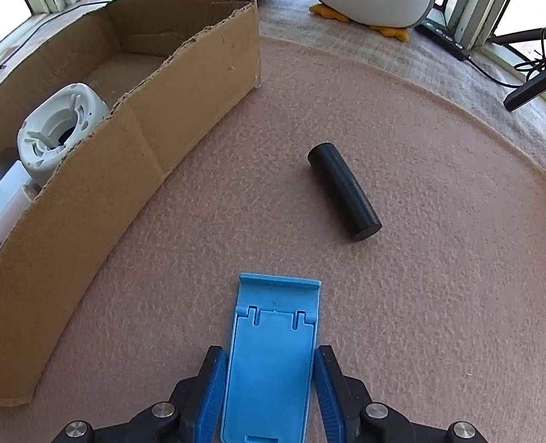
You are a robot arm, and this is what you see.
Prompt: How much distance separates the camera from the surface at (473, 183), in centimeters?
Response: 16.1cm.

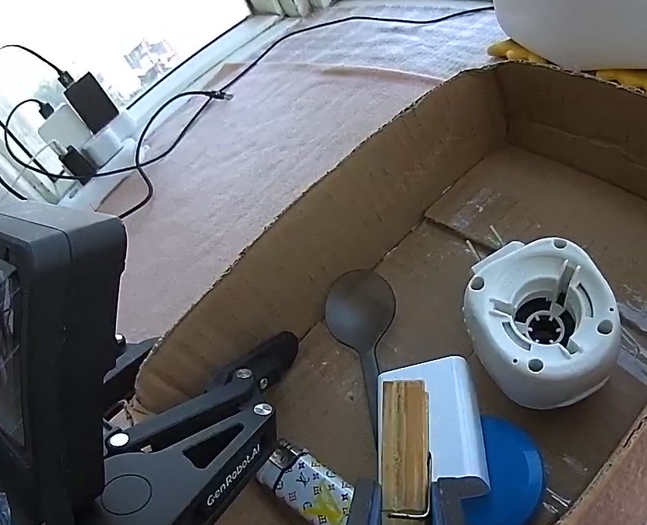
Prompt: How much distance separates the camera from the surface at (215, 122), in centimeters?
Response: 48.6cm.

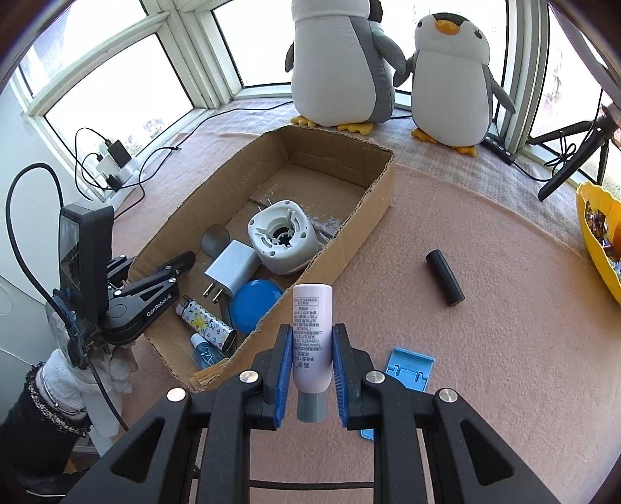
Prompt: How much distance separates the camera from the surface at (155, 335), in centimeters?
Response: 16.7cm.

